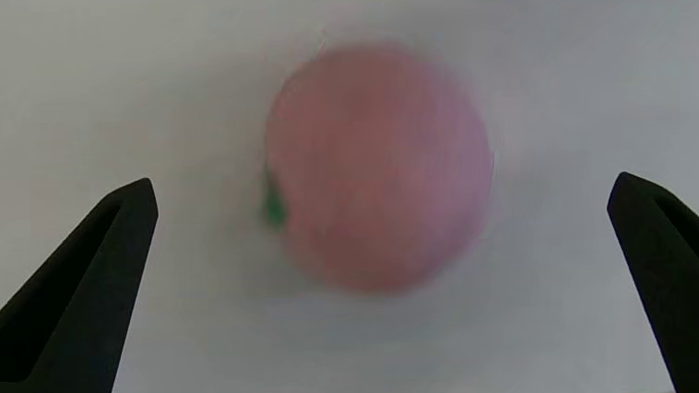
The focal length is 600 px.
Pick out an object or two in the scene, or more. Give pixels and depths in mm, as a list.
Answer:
- peach (379, 165): 166 mm

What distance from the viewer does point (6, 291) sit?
7.67 inches

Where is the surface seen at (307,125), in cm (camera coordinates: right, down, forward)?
(-1.2, -2.0, 16.9)

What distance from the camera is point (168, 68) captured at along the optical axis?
186 millimetres

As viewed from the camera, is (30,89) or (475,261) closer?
(30,89)

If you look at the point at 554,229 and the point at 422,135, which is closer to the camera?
the point at 422,135

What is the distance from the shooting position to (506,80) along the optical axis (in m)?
0.20

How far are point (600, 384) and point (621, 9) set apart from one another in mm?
132

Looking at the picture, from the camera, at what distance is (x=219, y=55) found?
18.7cm

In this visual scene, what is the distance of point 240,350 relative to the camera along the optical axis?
214 mm

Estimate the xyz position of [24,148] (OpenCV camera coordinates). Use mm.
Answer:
(-103, -15, 185)

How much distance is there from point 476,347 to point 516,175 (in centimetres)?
6.6

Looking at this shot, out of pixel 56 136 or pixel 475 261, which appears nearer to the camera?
pixel 56 136

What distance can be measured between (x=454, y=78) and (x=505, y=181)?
41mm

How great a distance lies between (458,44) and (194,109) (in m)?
0.09

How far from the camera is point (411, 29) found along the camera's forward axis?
194mm

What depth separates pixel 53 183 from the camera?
0.19 m

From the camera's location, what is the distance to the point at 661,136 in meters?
0.22
